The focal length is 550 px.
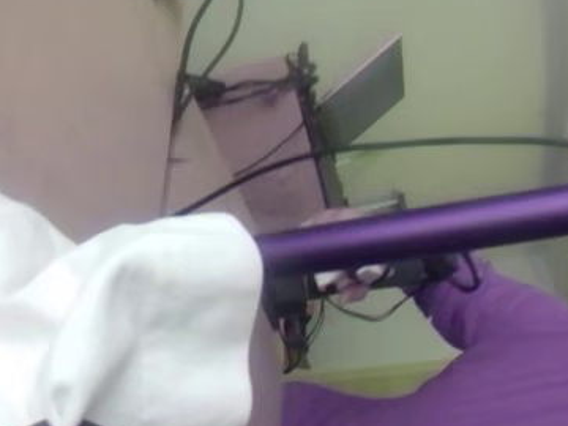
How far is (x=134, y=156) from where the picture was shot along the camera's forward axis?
1.205ft

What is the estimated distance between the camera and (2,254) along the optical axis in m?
0.166

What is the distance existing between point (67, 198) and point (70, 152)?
2.9 cm

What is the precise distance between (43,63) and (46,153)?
0.057m

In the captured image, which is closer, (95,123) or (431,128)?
(95,123)

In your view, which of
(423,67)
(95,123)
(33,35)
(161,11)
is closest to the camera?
(33,35)

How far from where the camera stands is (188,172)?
0.469m

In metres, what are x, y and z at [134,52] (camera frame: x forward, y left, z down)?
(0.416, 0.111, -0.131)

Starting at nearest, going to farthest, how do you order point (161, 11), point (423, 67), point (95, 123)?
point (95, 123), point (161, 11), point (423, 67)

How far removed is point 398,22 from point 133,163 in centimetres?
136.6

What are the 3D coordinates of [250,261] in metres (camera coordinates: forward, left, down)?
(0.136, 0.009, 0.012)

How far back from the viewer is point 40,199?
24.6 centimetres

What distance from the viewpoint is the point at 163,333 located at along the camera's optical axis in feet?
0.407

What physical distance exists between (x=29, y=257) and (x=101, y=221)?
0.127 meters

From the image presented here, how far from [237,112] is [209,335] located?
2.912ft

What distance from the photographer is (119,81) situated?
0.372 m

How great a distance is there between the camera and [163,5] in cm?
52.1

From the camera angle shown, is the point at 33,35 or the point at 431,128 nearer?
the point at 33,35

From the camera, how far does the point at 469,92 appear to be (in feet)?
5.521

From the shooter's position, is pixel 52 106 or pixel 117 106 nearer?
pixel 52 106

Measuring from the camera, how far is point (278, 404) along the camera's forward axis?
27.59 inches

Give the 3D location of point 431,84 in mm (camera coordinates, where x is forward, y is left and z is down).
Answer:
(1667, -493, -402)

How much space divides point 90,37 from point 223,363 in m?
0.287
